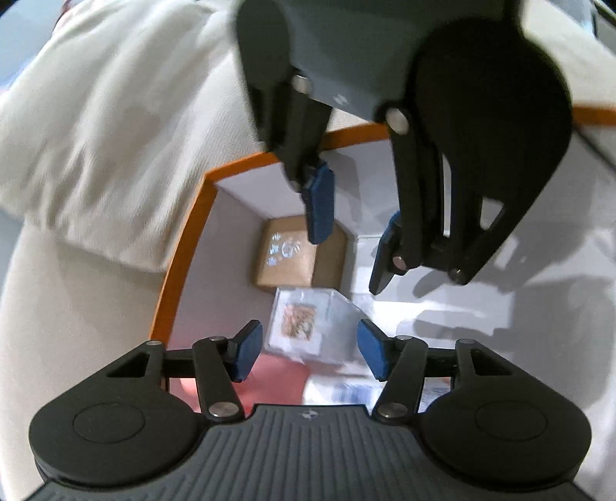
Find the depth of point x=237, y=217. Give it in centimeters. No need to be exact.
~22 cm
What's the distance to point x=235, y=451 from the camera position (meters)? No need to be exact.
~0.05 m
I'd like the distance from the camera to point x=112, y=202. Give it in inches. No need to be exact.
~9 in
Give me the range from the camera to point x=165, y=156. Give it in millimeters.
~245 mm
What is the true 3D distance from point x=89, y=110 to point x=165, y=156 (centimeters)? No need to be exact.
~10 cm
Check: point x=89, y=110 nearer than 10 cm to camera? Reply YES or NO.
NO
